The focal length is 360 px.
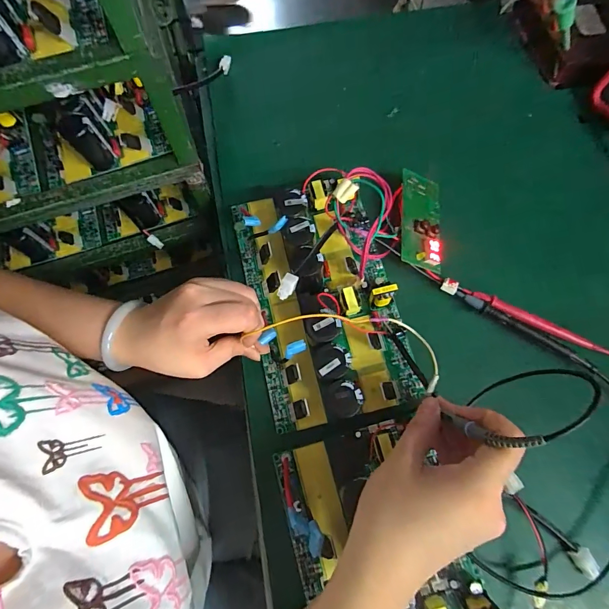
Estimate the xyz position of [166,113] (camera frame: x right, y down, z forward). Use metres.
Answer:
(-0.122, -0.170, 0.324)

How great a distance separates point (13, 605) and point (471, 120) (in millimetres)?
557

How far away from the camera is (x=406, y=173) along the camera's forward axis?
0.383 metres

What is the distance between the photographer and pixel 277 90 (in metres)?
0.463

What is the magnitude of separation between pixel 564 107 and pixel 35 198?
1.958 feet

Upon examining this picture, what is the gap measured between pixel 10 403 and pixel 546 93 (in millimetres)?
599

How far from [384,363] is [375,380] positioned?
0.058 ft

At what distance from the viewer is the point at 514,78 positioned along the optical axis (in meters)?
0.446

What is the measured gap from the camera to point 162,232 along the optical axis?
49.7cm

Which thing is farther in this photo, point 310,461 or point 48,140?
point 48,140

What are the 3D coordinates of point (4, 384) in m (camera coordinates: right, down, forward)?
(-0.172, 0.046, 0.209)

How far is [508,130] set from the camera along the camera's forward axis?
430mm

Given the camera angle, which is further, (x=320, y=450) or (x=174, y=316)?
(x=320, y=450)

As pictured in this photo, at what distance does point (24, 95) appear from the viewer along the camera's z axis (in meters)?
0.275

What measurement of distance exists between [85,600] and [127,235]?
0.419m

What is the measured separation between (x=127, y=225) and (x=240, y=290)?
286mm

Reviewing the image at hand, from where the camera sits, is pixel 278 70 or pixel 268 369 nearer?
pixel 268 369

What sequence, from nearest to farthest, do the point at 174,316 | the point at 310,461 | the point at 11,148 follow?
the point at 174,316 < the point at 310,461 < the point at 11,148

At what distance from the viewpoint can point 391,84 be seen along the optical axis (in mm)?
443

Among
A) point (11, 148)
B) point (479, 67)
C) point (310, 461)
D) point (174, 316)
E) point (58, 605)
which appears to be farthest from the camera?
point (479, 67)

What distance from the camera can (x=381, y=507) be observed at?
227mm

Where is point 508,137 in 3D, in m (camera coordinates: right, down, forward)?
(0.240, -0.196, 0.428)

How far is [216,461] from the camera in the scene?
520 mm
